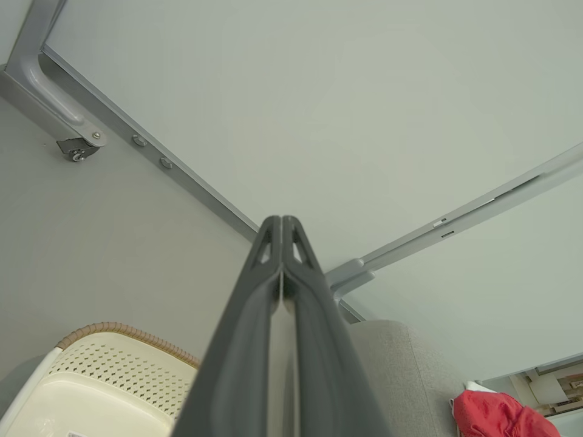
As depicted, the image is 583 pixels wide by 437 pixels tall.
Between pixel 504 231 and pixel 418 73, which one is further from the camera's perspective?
pixel 504 231

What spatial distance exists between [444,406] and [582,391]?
468.1 centimetres

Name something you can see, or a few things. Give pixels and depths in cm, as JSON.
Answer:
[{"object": "basket", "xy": [114, 376], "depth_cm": 39.8}]

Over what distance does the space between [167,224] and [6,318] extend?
0.338 meters

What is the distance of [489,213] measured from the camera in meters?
0.776

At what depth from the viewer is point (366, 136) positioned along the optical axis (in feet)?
2.147

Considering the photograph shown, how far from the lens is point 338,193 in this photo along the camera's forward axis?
29.57 inches

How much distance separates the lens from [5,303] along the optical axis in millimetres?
372

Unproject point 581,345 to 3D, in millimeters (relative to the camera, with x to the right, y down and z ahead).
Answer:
(1080, 474, 1130)

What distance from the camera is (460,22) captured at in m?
0.517

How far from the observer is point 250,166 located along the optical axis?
2.314ft

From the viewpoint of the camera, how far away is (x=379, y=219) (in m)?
0.799

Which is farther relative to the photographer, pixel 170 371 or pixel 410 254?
pixel 410 254

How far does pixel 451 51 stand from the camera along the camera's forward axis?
54.6 centimetres

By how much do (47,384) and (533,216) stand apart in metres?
1.040

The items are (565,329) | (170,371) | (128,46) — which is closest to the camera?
(170,371)

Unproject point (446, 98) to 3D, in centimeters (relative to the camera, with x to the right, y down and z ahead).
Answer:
(30.9, -23.9, 60.1)

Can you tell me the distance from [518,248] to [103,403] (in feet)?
3.296
